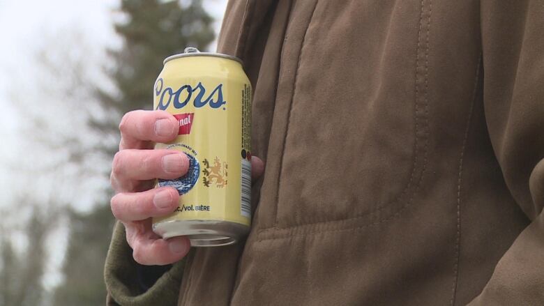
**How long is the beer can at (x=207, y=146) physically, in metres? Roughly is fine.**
Around 0.12 m, longest side.

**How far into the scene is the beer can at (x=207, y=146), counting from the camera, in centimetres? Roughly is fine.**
About 68 cm.

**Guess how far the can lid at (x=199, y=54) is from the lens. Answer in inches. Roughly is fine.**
Close to 28 in.

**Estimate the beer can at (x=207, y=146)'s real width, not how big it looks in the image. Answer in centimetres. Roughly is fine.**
Around 6 cm across.

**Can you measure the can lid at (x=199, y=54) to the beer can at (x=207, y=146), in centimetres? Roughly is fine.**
Roughly 7 cm.

